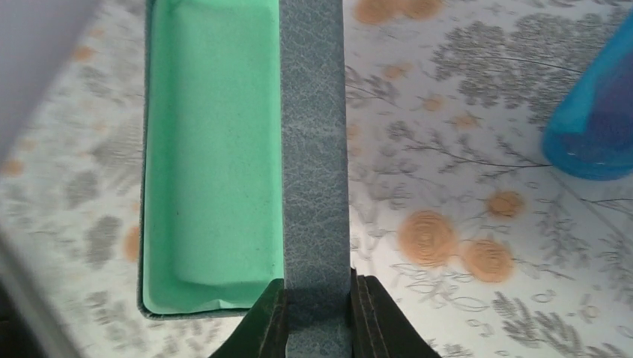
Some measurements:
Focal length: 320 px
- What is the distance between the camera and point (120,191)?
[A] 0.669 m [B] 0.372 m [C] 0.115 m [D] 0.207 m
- [B] 0.372 m
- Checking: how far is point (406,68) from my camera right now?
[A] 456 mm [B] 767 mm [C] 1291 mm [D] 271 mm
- [D] 271 mm
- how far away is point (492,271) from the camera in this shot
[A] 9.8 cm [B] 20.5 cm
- [B] 20.5 cm
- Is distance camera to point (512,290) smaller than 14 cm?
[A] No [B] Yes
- [A] No
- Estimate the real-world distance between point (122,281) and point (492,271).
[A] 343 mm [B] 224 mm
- [A] 343 mm
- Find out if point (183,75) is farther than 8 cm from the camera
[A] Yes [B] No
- [A] Yes
